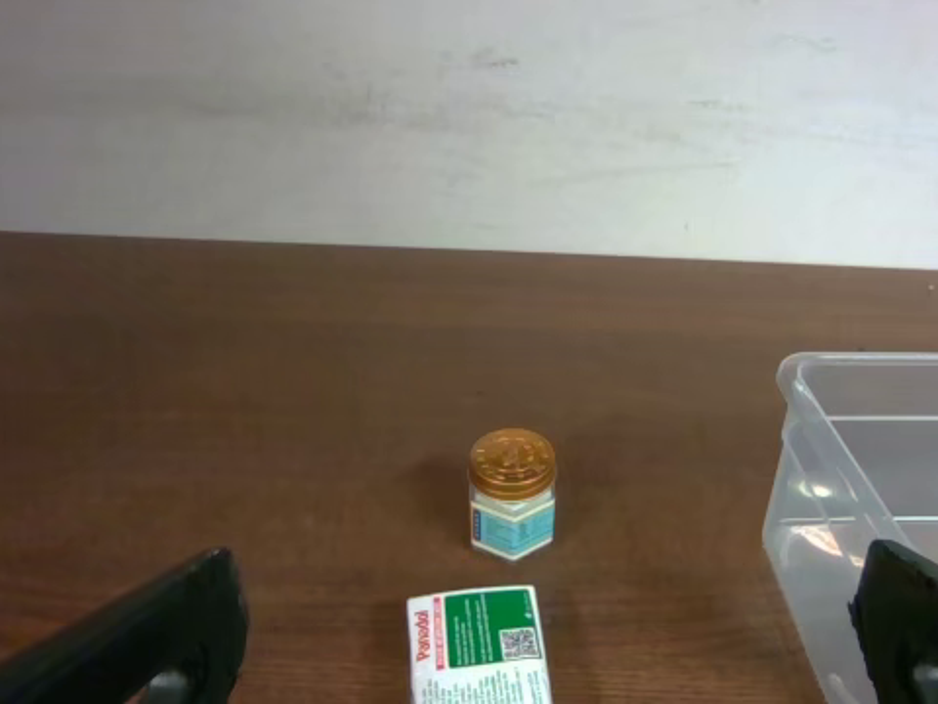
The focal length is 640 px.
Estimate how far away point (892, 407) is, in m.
0.29
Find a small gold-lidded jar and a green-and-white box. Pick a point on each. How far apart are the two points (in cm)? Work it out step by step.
Small gold-lidded jar: at (512, 491), depth ~ 27.7 cm
Green-and-white box: at (481, 648), depth ~ 23.1 cm
Difference across the image ~ 4.8 cm
Depth difference = 27.7 - 23.1 = 4.6 cm
Straight-line distance = sqrt(difference across the image**2 + depth difference**2) = sqrt(4.8**2 + 4.6**2) = 6.6 cm
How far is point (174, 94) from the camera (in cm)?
55.1
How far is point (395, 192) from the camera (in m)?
0.60
